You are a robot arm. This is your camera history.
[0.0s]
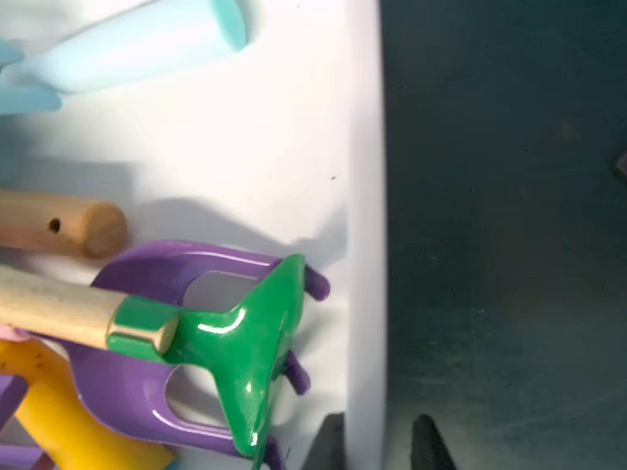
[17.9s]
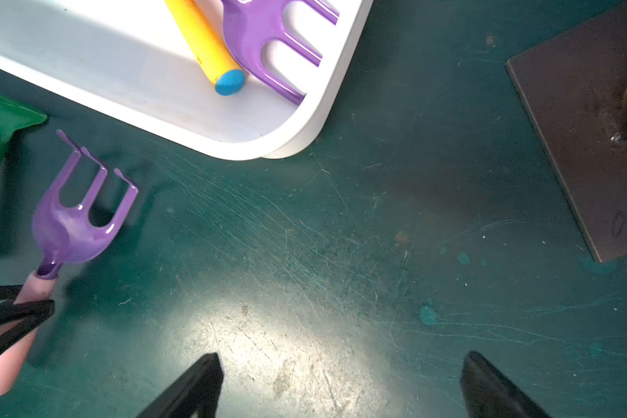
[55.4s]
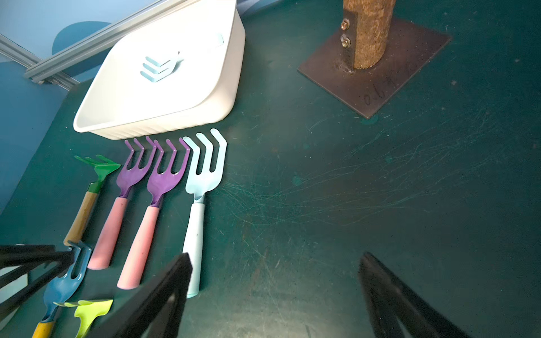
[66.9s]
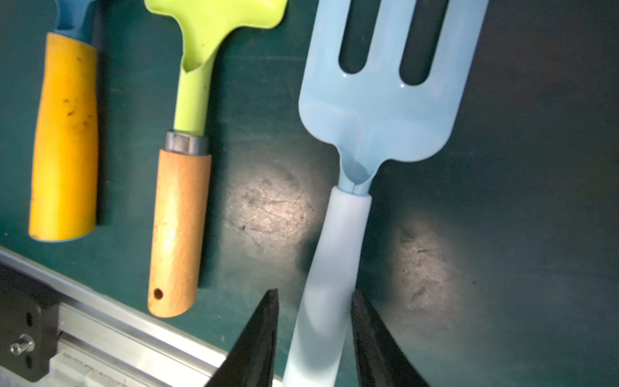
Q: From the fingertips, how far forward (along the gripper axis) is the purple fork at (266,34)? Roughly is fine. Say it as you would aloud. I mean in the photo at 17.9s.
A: seven inches
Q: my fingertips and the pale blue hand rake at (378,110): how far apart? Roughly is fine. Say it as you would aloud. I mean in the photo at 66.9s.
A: three inches
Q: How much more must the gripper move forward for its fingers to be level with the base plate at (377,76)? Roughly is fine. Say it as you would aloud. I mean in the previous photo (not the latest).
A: nine inches
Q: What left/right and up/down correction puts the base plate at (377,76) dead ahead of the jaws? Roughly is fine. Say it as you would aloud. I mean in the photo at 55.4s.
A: six inches right and three inches up
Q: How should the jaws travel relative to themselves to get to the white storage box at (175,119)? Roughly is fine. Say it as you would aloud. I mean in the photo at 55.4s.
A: six inches left, zero inches up and ten inches forward
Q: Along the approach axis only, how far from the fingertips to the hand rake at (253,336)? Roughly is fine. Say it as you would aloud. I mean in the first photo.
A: one inch
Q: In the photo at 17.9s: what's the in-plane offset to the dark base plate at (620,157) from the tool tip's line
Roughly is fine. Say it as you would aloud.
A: eight inches right and two inches up
